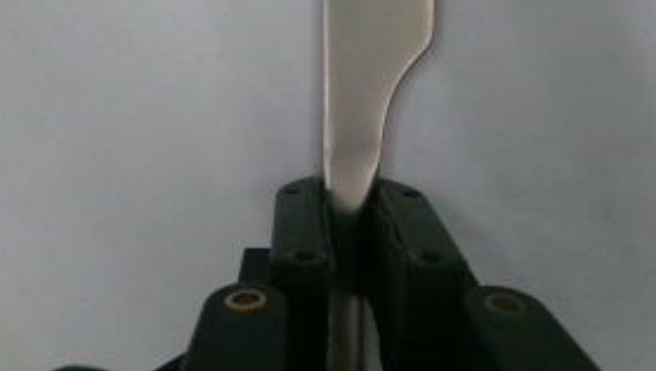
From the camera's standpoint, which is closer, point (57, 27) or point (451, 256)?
point (451, 256)

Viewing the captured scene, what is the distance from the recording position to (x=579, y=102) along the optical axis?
0.341 ft

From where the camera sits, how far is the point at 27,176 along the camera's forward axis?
103 mm

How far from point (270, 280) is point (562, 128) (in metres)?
0.069

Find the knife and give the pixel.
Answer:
(378, 5)

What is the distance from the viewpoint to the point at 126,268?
10.7 cm

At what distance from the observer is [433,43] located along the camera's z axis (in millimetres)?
101

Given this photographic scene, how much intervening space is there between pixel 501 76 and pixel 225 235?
6.4 cm

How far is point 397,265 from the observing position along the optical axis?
0.074 m

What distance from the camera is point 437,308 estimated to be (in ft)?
0.234

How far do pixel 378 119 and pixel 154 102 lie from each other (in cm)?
4.5

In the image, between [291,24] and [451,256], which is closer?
[451,256]

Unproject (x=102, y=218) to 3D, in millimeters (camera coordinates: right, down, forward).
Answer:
(-47, 7, 105)

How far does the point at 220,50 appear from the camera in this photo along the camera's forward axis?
0.100m

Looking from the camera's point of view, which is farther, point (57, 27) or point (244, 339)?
point (57, 27)

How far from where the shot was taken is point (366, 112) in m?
0.095

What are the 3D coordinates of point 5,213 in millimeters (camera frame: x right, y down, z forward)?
(-68, 6, 104)
